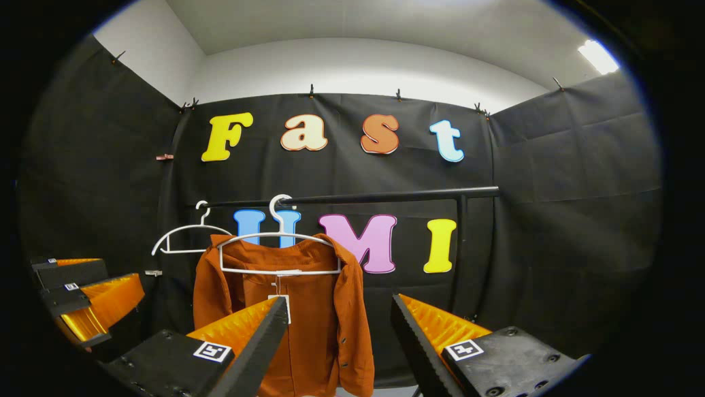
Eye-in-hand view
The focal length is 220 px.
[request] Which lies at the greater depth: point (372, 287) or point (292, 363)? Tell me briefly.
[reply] point (372, 287)
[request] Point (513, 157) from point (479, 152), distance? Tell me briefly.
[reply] About 21.1cm apart.
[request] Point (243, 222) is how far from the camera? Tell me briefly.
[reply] I'd say 93.4cm.
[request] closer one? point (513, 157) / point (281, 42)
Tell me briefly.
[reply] Point (513, 157) sits closer.
